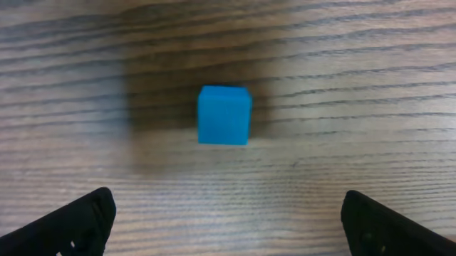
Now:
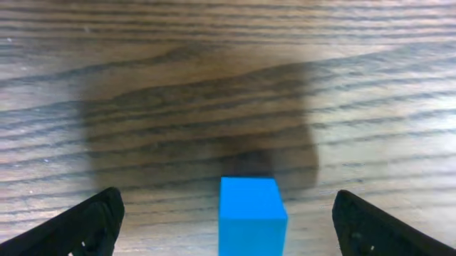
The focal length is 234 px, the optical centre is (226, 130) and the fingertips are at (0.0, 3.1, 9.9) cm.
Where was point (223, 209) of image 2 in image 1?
[202, 95]
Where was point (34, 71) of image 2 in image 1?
out of view
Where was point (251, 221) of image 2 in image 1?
[222, 101]
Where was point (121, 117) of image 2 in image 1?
[126, 30]
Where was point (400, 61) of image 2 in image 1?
out of view
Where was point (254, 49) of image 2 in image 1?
out of view
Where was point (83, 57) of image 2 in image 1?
out of view
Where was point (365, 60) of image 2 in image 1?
out of view
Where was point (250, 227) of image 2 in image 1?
[222, 107]
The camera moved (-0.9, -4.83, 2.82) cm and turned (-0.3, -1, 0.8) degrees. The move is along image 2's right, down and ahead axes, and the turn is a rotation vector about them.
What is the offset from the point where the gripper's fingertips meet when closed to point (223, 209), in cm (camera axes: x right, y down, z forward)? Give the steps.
Match in image 1: (202, 95)
Lens distortion: small
Corrected for the turn = (202, 95) rotated by (0.3, 1, -0.8) degrees = (206, 94)
Shift in y = 94 - 209 = -115 px
Pixels from centre = 94 - 130 = -36 px
Depth = (focal length * move down - pixels from centre * move ahead) / shift = (234 * (-4.83) - (-36) * 2.82) / (-115) = (-1130.22 - (-101.52)) / (-115) = -1028.7 / (-115) = 8.9 cm
Right of the camera = (x - centre x) * depth / focal length = (223 - 226) * 8.9 / 234 = -0.1 cm
Down from the camera = (y - centre y) * depth / focal length = (209 - 130) * 8.9 / 234 = 3.0 cm
Offset = (right, down, depth) - fingertips = (-0.1, 3.0, 8.9) - (0.0, 3.1, 9.9) = (-0.1, -0.1, -1.0) cm
Would the fingertips close on that exact spot? yes
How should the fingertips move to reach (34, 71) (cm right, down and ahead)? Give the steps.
Match in image 1: out of view, so can't triangulate
Estimated depth ≈ 9.0 cm
Right of the camera = (x - centre x) * depth / focal length = (34 - 226) * 9.0 / 234 = -7.4 cm
Down from the camera = (y - centre y) * depth / focal length = (71 - 130) * 9.0 / 234 = -2.3 cm
Offset = (right, down, depth) - fingertips = (-7.4, -2.3, 9.0) - (0.0, 3.1, 9.9) = (-7.4, -5.4, -0.9) cm
Would the fingertips close on that exact spot? no
